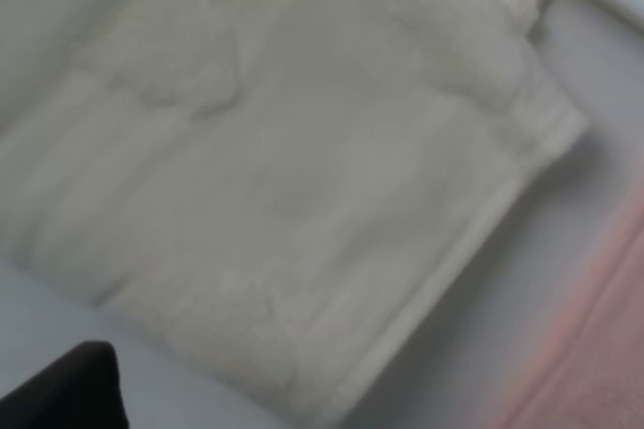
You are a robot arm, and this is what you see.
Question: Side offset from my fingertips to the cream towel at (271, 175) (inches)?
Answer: 0.9 in to the left or so.

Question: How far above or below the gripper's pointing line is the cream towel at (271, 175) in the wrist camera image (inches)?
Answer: Go 0.4 in up.

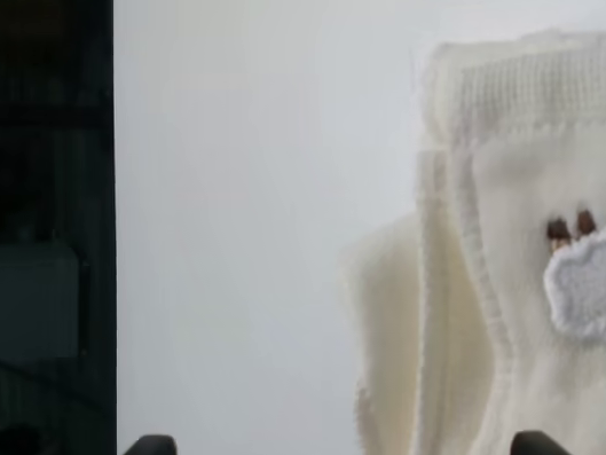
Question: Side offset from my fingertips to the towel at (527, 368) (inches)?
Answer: 1.5 in to the right or so.

